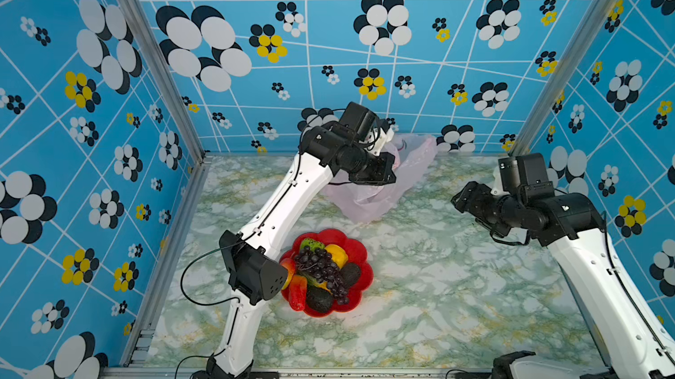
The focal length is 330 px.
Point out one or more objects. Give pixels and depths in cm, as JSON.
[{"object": "red flower-shaped plate", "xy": [355, 250], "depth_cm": 93.3}, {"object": "dark purple grape bunch", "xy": [317, 262], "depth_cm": 84.8}, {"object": "yellow lemon", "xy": [339, 256], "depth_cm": 89.8}, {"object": "red orange pepper fruit", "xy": [297, 284], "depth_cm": 84.2}, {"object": "green fruit", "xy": [313, 244], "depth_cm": 91.5}]
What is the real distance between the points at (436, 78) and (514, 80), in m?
0.244
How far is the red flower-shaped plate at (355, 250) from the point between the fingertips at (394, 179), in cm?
26.4
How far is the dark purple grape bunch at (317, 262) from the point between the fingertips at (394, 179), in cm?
29.0
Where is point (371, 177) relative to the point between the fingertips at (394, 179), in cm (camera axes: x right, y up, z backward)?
-6.3, 0.4, 8.0
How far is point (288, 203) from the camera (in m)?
0.535
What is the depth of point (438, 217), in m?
1.055
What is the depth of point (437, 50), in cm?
96.2
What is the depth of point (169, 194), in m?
1.113
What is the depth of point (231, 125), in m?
1.172
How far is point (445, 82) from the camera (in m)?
1.049
